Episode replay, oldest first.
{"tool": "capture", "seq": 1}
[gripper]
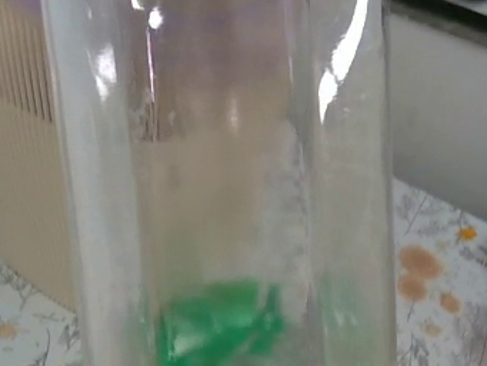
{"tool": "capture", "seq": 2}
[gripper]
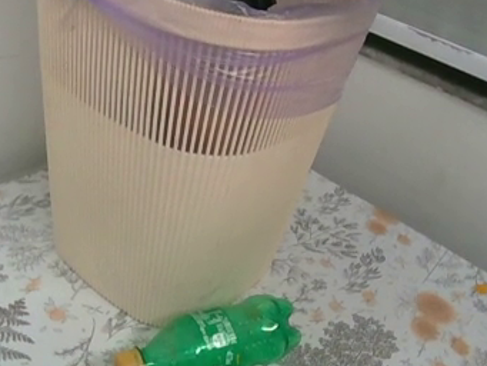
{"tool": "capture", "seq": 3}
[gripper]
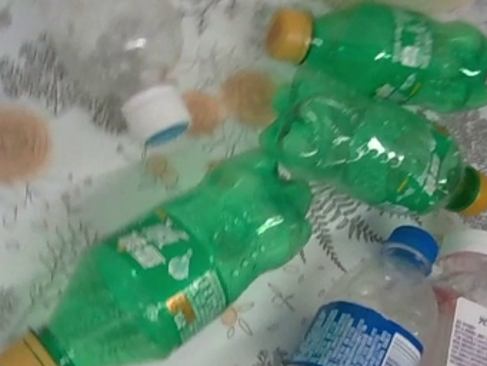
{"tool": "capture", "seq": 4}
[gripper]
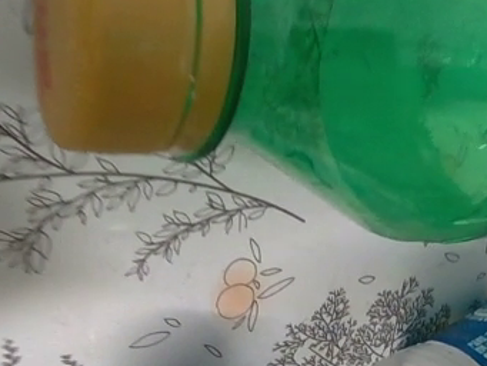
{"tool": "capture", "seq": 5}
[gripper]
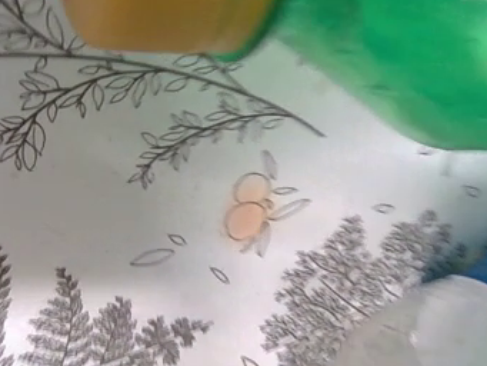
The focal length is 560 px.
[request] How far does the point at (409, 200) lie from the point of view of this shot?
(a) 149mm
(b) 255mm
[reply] (a)
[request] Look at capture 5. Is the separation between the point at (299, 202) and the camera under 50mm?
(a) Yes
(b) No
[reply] (b)
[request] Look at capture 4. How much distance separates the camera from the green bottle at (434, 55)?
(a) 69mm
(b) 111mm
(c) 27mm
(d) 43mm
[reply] (a)
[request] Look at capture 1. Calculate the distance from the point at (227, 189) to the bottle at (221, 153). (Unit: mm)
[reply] 5mm.
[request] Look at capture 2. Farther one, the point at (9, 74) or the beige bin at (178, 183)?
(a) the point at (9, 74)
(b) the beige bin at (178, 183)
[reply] (a)
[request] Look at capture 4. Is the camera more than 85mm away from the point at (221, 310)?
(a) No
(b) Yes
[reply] (b)
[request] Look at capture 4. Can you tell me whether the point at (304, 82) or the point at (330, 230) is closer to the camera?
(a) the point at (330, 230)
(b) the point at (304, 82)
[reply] (b)
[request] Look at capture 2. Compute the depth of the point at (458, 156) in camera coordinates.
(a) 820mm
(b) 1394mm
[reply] (a)
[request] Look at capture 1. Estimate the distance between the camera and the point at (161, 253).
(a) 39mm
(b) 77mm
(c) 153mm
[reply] (b)
